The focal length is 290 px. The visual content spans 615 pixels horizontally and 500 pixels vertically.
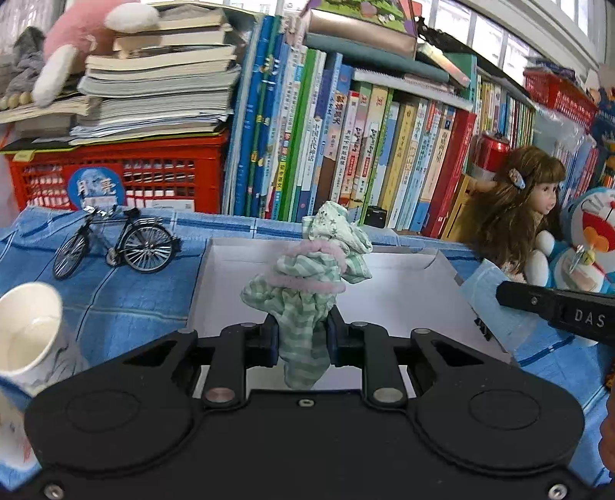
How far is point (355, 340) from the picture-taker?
10.0cm

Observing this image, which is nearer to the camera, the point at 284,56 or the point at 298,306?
the point at 298,306

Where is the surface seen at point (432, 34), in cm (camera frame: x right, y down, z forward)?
(21.6, -35.4, 35.6)

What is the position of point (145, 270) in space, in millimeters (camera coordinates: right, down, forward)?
(-182, 32, 289)

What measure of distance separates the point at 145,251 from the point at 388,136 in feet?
1.218

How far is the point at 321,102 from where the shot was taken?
0.348 metres

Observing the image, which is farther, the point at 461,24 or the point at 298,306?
the point at 461,24

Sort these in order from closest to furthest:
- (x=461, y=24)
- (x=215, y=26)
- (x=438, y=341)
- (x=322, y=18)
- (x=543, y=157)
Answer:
(x=438, y=341)
(x=215, y=26)
(x=322, y=18)
(x=543, y=157)
(x=461, y=24)

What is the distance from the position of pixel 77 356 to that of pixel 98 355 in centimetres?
5.4

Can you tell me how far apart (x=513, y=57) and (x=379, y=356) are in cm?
91.2

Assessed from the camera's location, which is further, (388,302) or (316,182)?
(316,182)

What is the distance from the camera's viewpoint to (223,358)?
2.97 inches

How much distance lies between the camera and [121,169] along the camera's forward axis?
30.7cm

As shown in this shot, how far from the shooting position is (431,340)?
8.5cm

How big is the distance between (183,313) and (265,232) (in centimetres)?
16.4

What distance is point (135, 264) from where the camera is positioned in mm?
291

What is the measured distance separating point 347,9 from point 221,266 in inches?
16.21

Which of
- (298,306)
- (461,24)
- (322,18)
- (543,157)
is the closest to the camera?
(298,306)

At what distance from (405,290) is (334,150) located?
0.216 m

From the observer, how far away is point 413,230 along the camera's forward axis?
496mm

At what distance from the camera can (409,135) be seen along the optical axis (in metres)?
0.405

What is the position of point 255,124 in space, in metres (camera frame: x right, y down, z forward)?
(-0.062, -0.146, 0.332)

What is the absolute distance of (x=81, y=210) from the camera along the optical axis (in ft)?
1.066
